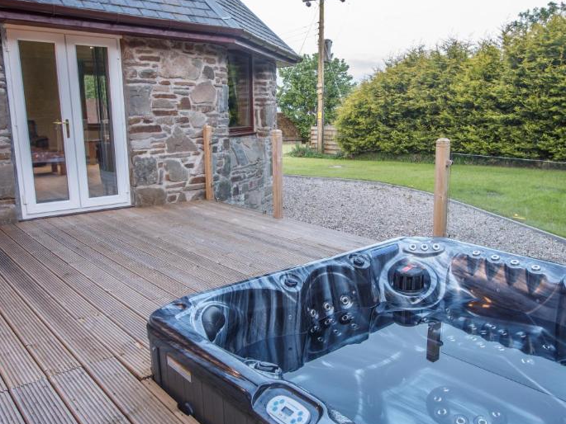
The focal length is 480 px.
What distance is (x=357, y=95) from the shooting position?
512 inches

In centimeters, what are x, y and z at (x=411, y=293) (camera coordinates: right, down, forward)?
(89, 56, 323)

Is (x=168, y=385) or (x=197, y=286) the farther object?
(x=197, y=286)

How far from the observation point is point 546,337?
111 inches

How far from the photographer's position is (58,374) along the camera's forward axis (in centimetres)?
231

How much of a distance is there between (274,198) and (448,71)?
748cm

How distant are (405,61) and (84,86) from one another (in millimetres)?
8884

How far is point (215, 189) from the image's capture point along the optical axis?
6492mm

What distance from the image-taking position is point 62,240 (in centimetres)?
459

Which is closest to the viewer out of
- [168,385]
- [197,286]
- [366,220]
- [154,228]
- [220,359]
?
[220,359]

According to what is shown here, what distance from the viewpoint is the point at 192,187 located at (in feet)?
20.8

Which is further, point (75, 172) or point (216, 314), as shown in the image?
point (75, 172)

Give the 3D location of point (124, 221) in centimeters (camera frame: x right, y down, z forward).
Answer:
(-168, 10, 530)

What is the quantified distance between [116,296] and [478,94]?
8665 millimetres

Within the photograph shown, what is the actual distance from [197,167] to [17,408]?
4509 millimetres

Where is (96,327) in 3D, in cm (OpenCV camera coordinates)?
(-104, 65, 280)

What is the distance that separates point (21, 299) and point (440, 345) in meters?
2.68

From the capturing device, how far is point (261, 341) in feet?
8.62

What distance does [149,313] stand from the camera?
117 inches

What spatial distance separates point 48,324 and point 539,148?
795 centimetres

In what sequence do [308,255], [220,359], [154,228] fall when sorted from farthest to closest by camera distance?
[154,228] → [308,255] → [220,359]

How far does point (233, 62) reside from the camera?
22.9 ft

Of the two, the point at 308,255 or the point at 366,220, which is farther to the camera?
the point at 366,220
